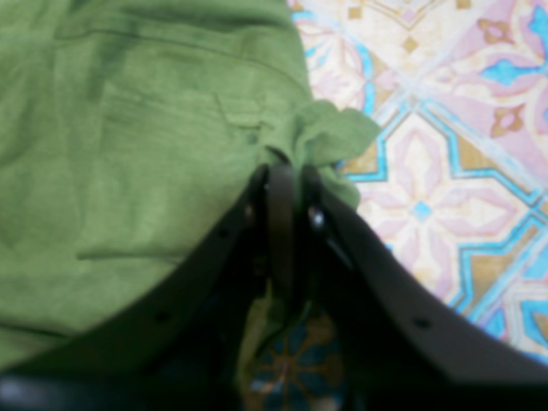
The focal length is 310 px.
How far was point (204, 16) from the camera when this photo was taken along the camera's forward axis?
15.1 cm

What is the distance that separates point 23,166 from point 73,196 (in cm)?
3.0

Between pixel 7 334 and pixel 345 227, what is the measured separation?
15.4cm

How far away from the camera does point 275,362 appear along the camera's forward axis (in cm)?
12.9

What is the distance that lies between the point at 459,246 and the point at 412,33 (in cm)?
10.5

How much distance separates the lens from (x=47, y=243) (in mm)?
146

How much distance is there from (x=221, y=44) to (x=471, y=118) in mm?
121

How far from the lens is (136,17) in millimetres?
155

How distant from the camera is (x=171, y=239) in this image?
0.444 ft

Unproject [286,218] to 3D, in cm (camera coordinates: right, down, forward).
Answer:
(0.4, 0.4, 9.6)

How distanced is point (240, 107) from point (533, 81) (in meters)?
0.13

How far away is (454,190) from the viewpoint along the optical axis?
0.437ft

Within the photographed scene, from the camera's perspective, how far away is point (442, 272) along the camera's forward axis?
12.8 cm

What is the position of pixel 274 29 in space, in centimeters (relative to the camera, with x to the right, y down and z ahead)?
(0.1, -8.2, 14.7)

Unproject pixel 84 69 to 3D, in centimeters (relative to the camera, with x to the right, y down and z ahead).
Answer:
(-9.0, -6.5, 15.4)

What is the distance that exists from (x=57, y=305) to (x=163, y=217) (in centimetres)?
5.8

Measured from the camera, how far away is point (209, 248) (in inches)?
3.16

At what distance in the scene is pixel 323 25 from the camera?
16.0 centimetres
